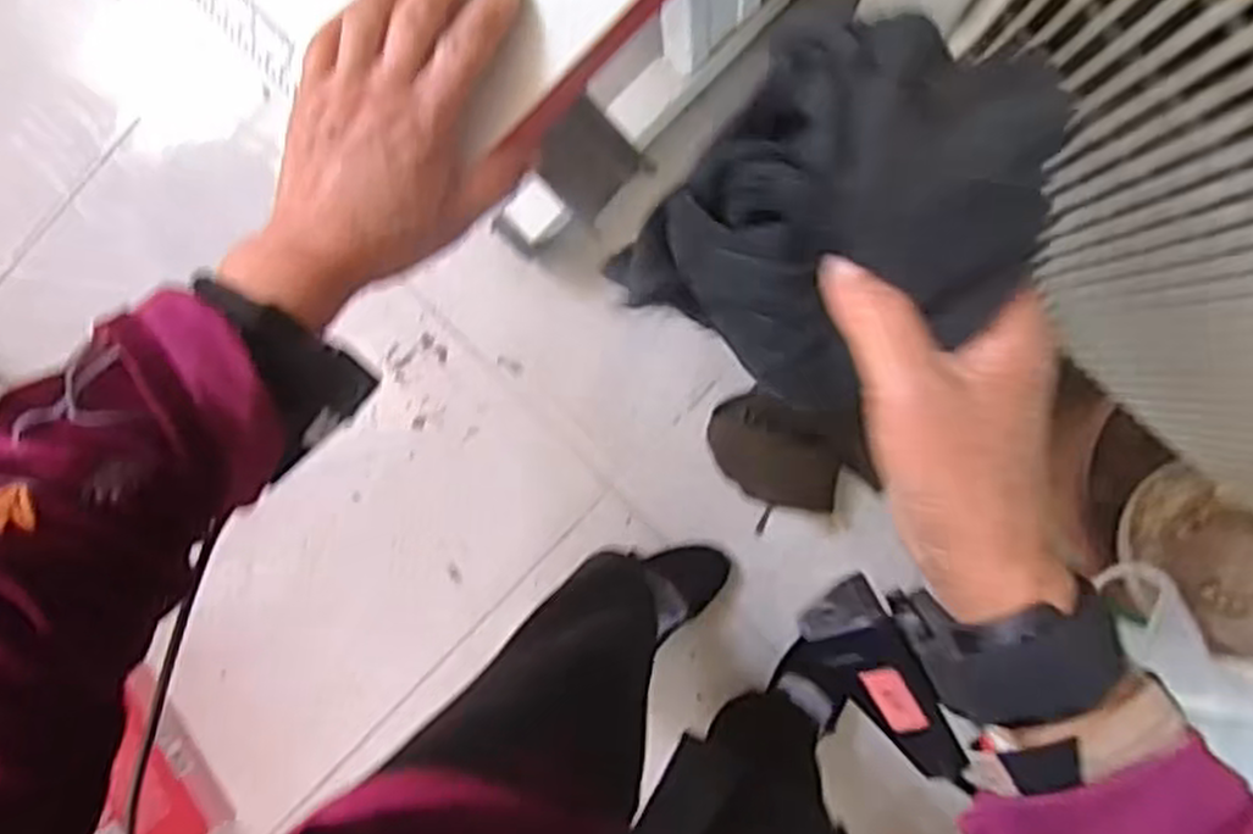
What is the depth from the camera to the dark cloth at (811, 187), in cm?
31.9
